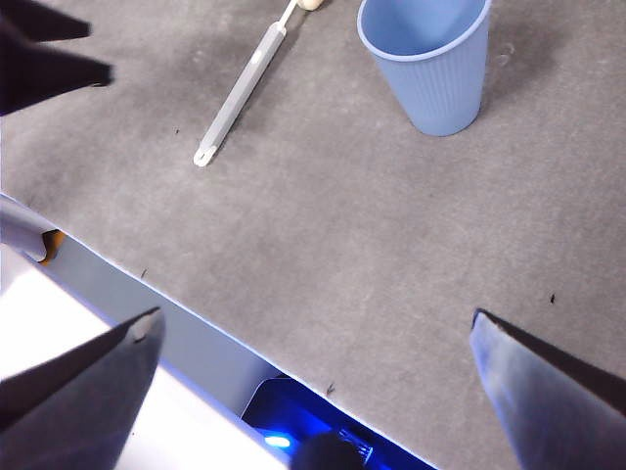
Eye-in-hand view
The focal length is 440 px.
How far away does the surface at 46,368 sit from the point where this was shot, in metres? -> 0.09 meters
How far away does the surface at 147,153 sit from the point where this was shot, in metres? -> 0.49 meters
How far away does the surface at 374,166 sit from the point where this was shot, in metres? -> 0.37 meters
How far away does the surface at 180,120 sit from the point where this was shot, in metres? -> 0.49 meters
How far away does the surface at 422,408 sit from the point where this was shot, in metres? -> 0.29 meters
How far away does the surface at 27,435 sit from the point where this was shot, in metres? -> 0.08 meters
